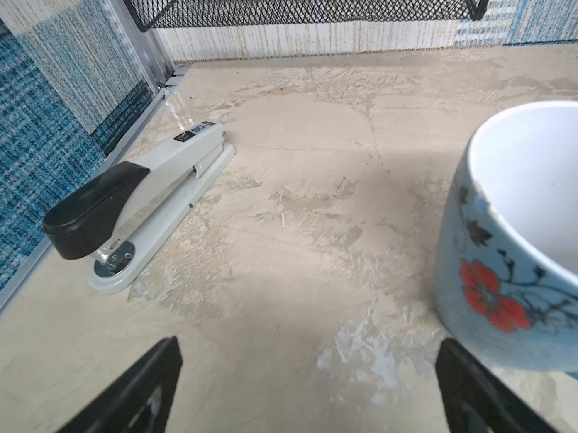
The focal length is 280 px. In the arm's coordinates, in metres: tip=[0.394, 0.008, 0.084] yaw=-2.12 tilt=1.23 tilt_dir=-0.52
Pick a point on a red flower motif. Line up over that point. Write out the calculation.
Red flower motif: at (493, 300)
Going straight down, the gripper lands at: (321, 397)
Offset right in the image ~ 0.064 m
Offset up in the image ~ 0.012 m
Image right, in the arm's axes = (cos(yaw), sin(yaw)) = (cos(-2.12), sin(-2.12)) = (-0.522, -0.853)
Image up, in the arm's axes = (-sin(yaw), cos(yaw)) = (0.853, -0.522)
Move = offset right * image right + offset up * image up = 0.064 * (-0.522, -0.853) + 0.012 * (0.853, -0.522) = (-0.023, -0.061) m
Goal = tip + move = (0.394, 0.008) + (-0.023, -0.061) = (0.371, -0.053) m
Length of the move = sqrt((-0.023)**2 + (-0.061)**2) = 0.065 m
Lined up before moving (within 0.02 m)? 0.065 >= 0.02, so no
